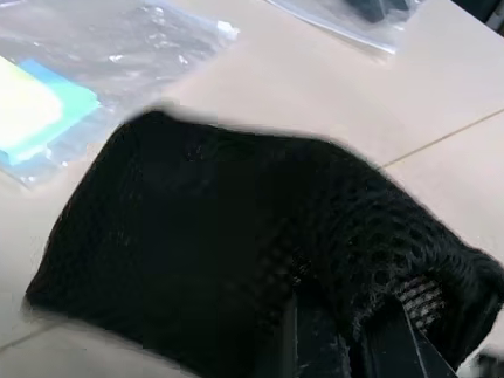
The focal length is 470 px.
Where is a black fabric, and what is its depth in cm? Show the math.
Location: (137, 248)
Endpoints: (81, 181), (470, 350)
Size in the image = √((470 - 81)² + (350 - 181)²) = 424 px
True size ≈ 11.4 cm
Depth = focal length · true size / size in the image = 470 · 11.4 / 424 = 12.6 cm
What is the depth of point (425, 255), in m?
0.081
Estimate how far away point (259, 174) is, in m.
0.111
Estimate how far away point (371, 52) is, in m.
0.467
